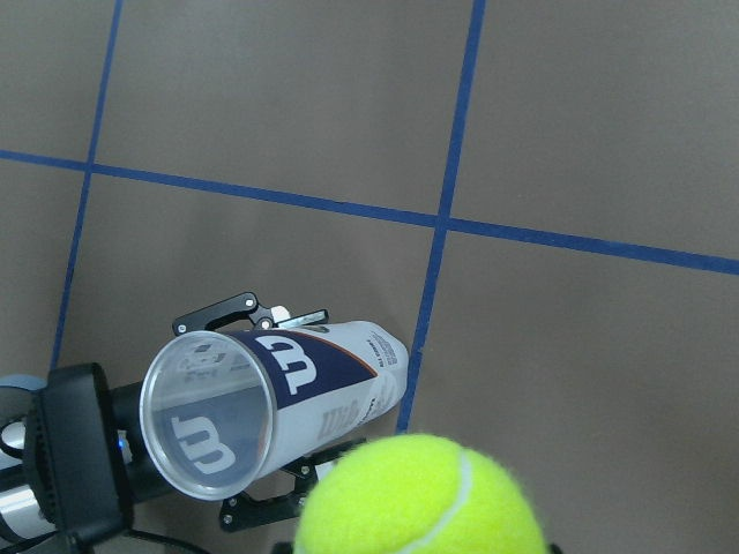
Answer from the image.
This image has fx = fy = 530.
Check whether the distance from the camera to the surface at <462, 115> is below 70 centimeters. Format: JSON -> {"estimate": true}
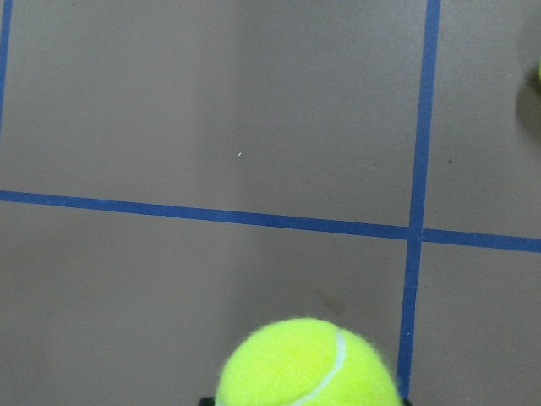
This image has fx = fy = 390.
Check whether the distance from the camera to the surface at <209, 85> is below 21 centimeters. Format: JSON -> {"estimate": false}
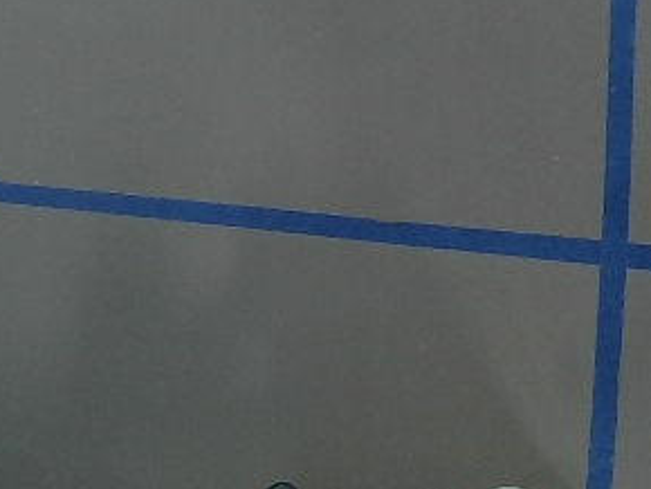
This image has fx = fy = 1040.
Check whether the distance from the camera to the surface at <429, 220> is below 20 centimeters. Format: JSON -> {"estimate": false}
